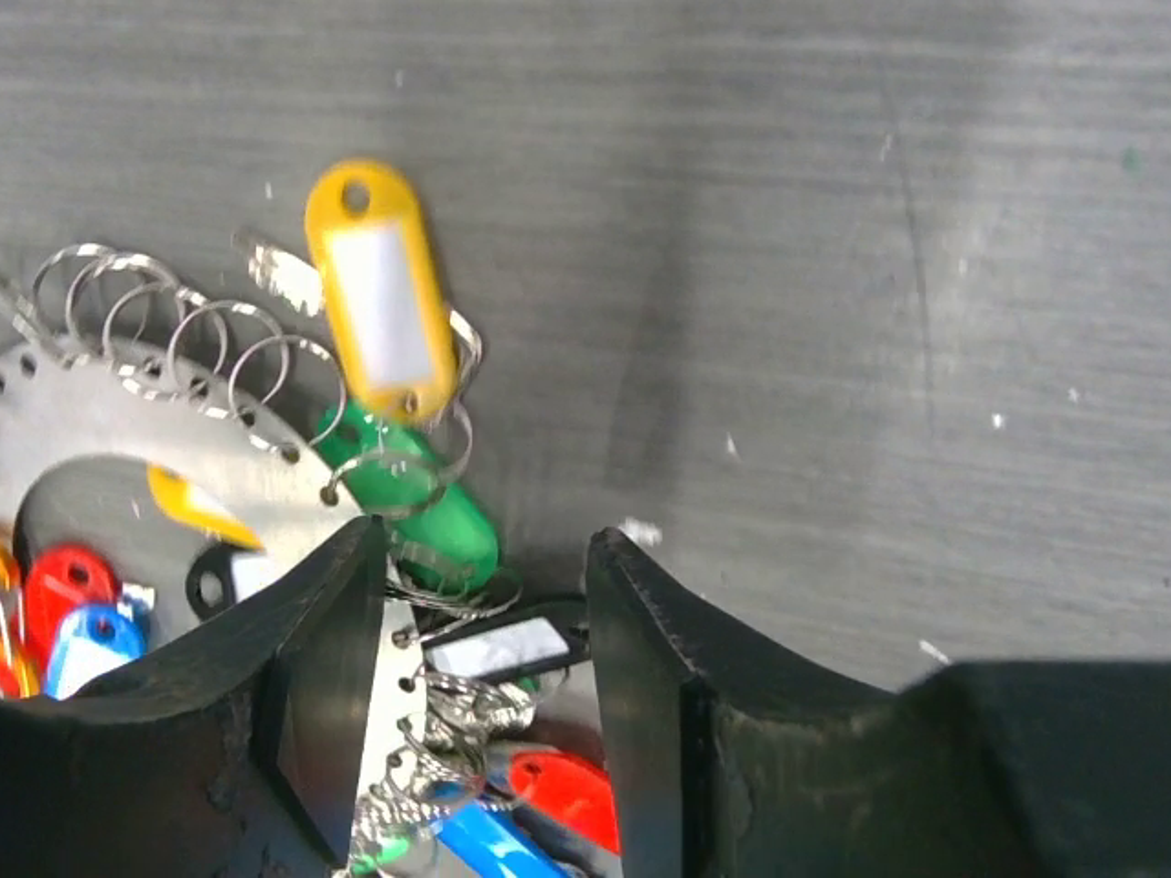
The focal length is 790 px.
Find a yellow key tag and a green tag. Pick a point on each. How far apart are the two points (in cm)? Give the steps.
Yellow key tag: at (386, 311), depth ≈ 14.5 cm
Green tag: at (447, 529), depth ≈ 16.4 cm
Offset across the image ≈ 4.3 cm
Depth offset = 16.4 − 14.5 = 1.9 cm
Total distance = √(offset across the image² + depth offset²) = √(4.3² + 1.9²) = 4.7 cm
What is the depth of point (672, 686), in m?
0.074
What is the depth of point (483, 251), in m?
0.143
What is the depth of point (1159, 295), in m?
0.122
